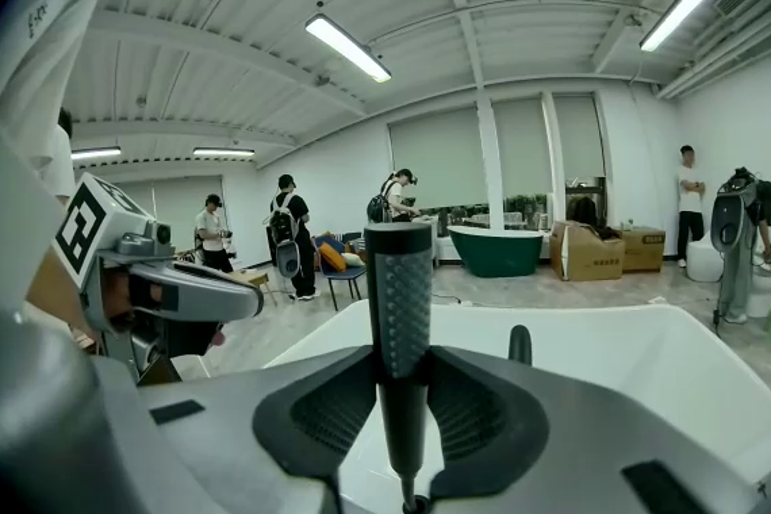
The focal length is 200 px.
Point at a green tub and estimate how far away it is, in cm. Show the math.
Pixel: (488, 252)
Endpoints: (457, 250), (538, 256)
Span in pixels = sqrt((538 - 457)^2 + (256 - 250)^2) = 81 px
Actual span ≈ 101.0 cm
Depth = focal length * actual span / span in pixels = 200 * 101.0 / 81 = 249.4 cm
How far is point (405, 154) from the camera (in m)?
3.21
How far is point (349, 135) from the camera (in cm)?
336.9
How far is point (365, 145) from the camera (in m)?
3.31
